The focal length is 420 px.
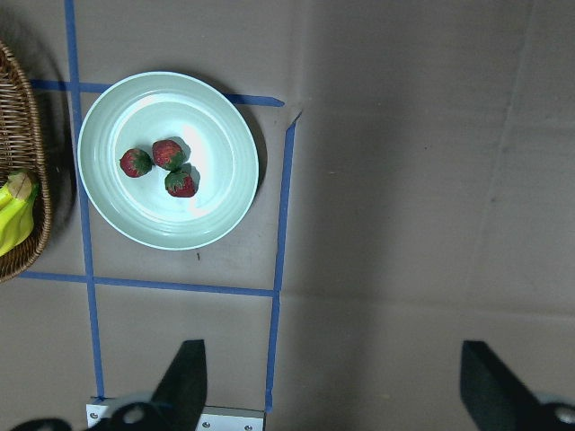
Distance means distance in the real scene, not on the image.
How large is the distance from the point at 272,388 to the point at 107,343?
23.2 cm

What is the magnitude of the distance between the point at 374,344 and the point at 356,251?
0.450 ft

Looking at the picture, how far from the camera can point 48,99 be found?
17.95 inches

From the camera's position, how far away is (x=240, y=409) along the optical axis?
0.590 m

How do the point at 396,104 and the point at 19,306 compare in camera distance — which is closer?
the point at 396,104

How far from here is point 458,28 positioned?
0.432m

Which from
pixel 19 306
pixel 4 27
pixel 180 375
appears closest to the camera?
pixel 180 375

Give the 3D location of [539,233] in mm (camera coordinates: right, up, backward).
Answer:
(301, -22, -503)

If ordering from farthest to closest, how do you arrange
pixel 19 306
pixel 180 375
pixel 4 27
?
pixel 19 306 > pixel 4 27 > pixel 180 375

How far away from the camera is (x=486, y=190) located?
48.7cm

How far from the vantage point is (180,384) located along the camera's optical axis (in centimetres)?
11.8

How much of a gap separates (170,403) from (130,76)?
0.394 m

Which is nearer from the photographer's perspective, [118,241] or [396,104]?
[396,104]

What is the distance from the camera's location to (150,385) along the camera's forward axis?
0.580 m

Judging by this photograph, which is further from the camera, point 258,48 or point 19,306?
point 19,306

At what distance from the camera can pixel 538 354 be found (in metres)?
0.556

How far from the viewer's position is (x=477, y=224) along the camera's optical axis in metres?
0.499

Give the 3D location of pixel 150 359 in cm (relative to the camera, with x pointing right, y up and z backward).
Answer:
(-19.2, -19.8, -56.6)

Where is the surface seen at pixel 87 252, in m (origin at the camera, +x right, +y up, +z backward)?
(-0.253, -0.047, -0.515)

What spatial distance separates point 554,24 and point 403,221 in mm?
259

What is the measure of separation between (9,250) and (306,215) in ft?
1.131

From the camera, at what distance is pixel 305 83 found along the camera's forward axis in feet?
1.474

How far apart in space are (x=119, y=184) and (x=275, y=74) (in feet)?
0.715
